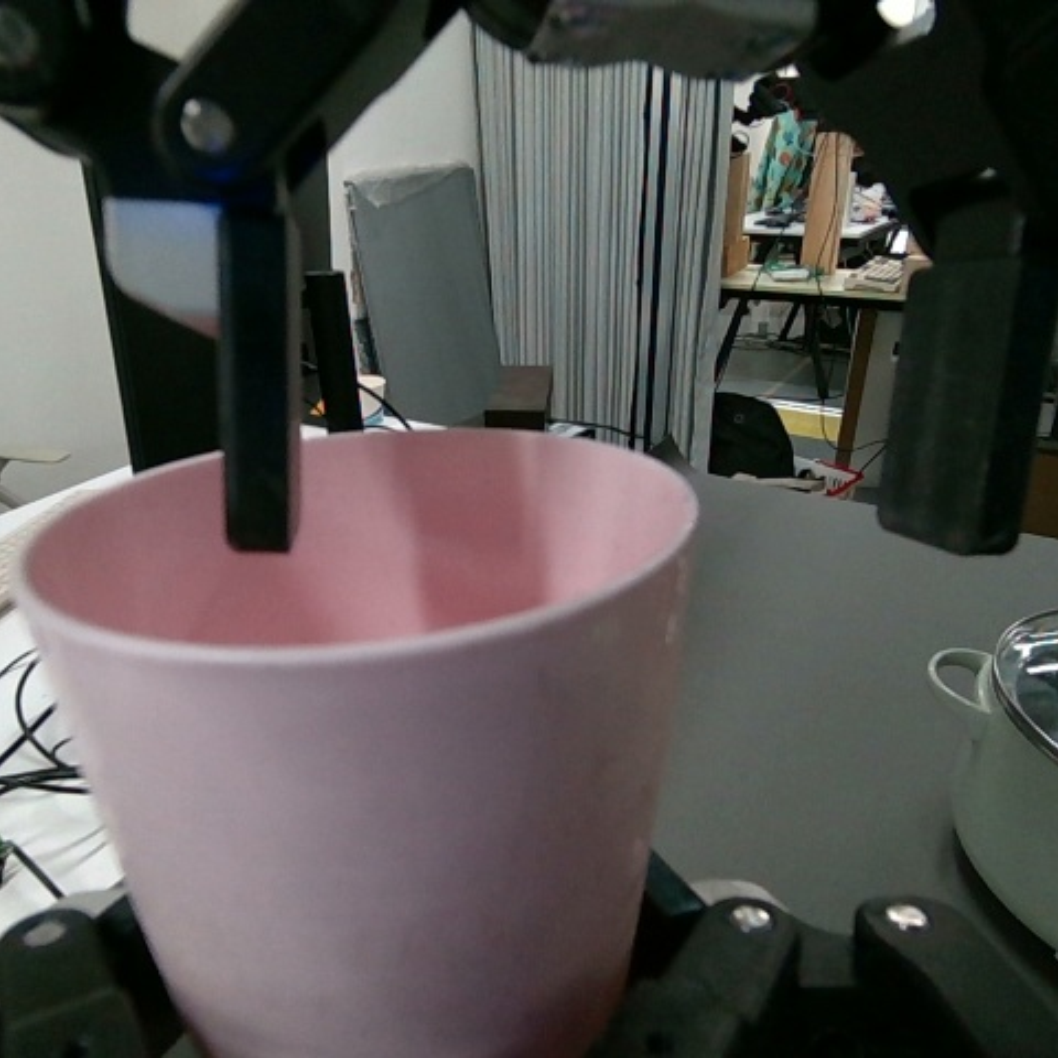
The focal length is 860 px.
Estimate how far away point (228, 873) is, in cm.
7.3
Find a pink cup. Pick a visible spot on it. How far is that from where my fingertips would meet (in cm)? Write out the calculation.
Where the fingertips would meet: at (429, 861), depth ≈ 16.4 cm
Pink cup: at (371, 748), depth ≈ 6.4 cm
Ahead = object depth - fingertip depth = 6.4 - 16.4 = -10.0 cm
Right of the fingertips ≈ 0.2 cm
Down from the fingertips ≈ -4.6 cm
Total distance = √(ahead² + right² + down²) = √((-10.0)² + 0.2² + (-4.6)²) = 11.0 cm
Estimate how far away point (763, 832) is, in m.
0.606
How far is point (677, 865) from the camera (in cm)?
58.2
